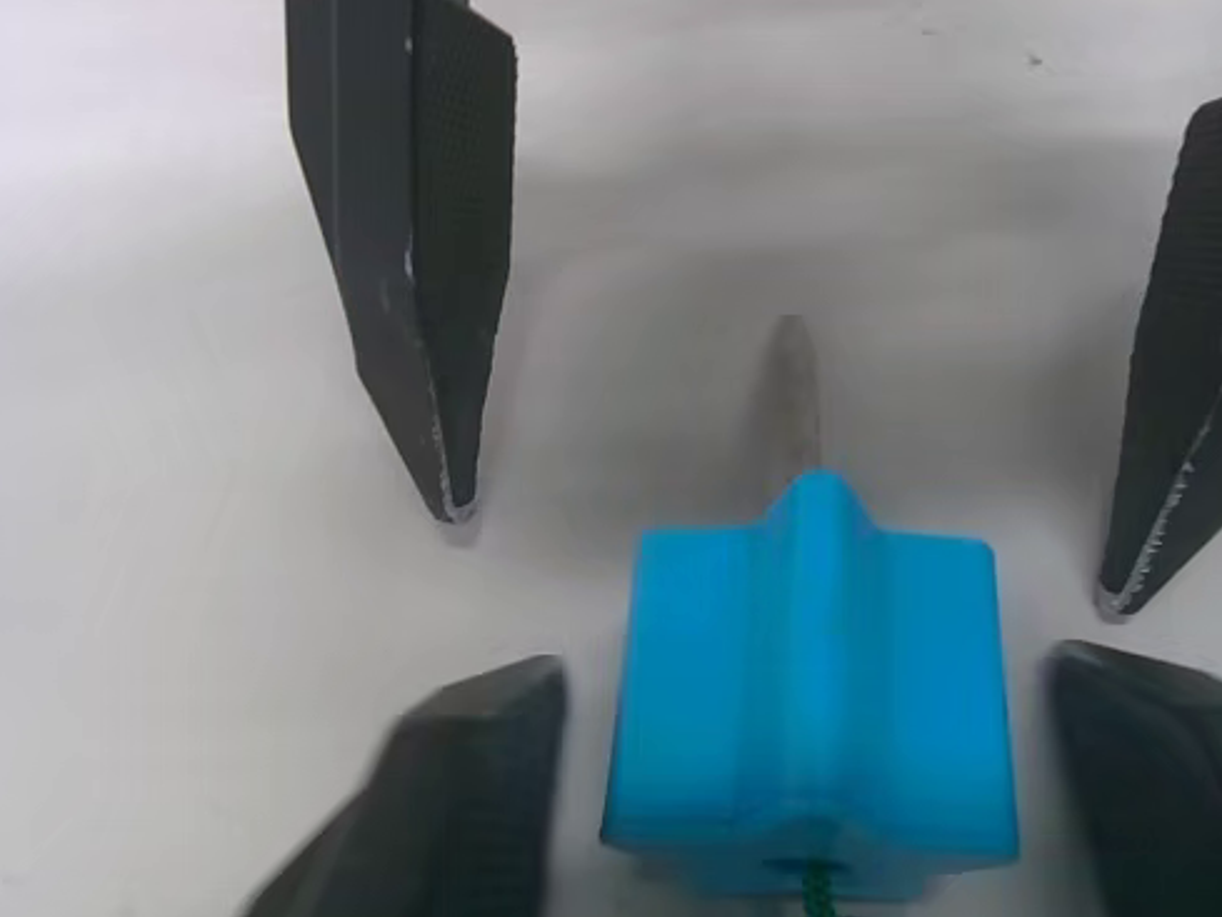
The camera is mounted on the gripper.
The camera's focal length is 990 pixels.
Depth to the blue block, please. [inches]
=> Roughly 2.9 in from the viewpoint.
Width across the blue block, please. [inches]
=> Around 1.3 in, I'd say.
